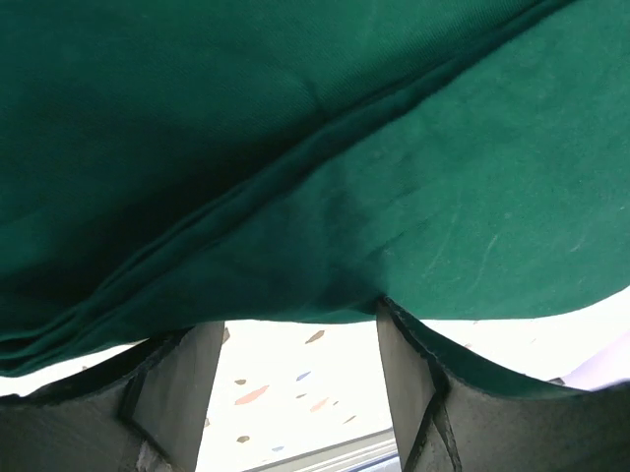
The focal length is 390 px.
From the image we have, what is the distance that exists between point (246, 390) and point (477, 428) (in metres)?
0.173

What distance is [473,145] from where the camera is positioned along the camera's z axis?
0.130 metres

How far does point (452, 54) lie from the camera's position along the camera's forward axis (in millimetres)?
111

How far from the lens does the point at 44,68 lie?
73 mm

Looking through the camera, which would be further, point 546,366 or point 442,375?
point 546,366

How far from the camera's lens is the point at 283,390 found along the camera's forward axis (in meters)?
0.229

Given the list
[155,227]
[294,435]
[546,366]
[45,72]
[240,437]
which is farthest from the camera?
[546,366]

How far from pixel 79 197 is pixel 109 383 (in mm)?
48

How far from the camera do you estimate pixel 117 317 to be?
0.105 meters

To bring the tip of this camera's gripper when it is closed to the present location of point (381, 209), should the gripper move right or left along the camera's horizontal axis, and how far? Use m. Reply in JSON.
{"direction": "right", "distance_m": 0.029}

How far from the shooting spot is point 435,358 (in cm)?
8.6

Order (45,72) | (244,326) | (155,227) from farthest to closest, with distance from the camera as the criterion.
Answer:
(244,326), (155,227), (45,72)

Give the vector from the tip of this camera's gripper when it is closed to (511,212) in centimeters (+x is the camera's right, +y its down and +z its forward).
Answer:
(8.6, -3.5, 0.8)

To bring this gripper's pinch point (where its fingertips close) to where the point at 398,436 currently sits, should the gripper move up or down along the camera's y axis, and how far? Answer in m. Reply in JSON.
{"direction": "down", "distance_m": 0.034}

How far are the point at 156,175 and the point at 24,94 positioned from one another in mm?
32

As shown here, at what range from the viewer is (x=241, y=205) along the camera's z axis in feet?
0.360

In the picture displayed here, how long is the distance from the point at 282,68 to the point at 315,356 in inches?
6.41

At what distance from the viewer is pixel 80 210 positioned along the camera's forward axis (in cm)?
9.8

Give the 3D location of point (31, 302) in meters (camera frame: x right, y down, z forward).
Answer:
(-0.078, 0.017, 0.102)

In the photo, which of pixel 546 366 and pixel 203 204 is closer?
pixel 203 204

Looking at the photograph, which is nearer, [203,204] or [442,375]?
[442,375]

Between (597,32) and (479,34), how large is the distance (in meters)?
0.040

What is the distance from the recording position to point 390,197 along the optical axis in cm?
12.9

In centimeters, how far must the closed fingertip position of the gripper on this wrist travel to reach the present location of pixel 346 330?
7.2

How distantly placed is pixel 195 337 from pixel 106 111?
0.064 metres

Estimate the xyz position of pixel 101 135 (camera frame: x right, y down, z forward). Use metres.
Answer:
(-0.050, -0.024, 0.087)

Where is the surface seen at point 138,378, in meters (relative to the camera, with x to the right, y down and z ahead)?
(-0.037, 0.028, 0.076)
